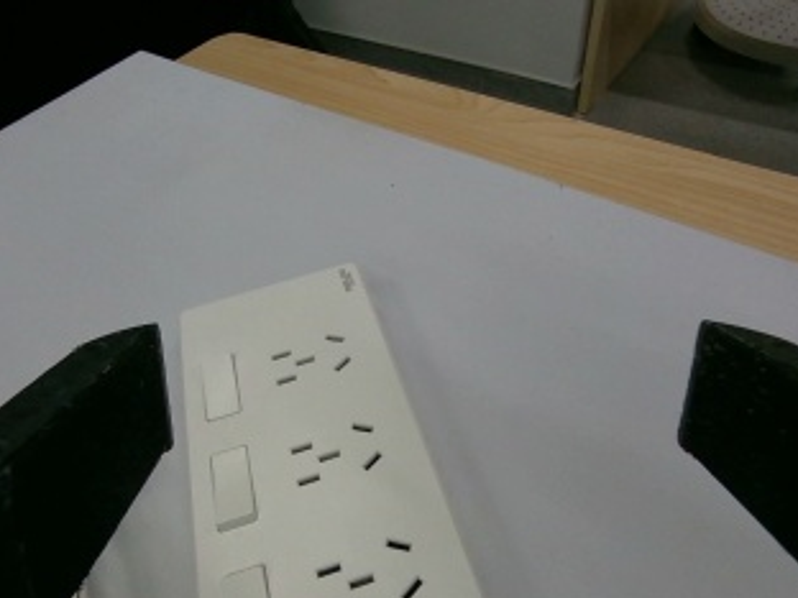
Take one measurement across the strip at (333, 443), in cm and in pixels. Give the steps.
True size ≈ 8.6 cm
Edge pixels: (190, 454), (423, 437)
Size in pixels = sqrt((423 - 190)^2 + (454 - 437)^2) = 234 px
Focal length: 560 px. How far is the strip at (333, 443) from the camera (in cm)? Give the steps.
Distance from the camera = focal length * true size / size in pixels = 560 * 8.6 / 234 = 20.6 cm
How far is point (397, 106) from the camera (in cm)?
42.6
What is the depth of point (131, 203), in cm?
35.2
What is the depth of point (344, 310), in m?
0.24
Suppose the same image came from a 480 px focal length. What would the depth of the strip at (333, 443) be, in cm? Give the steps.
Distance from the camera = focal length * true size / size in pixels = 480 * 8.6 / 234 = 17.6 cm
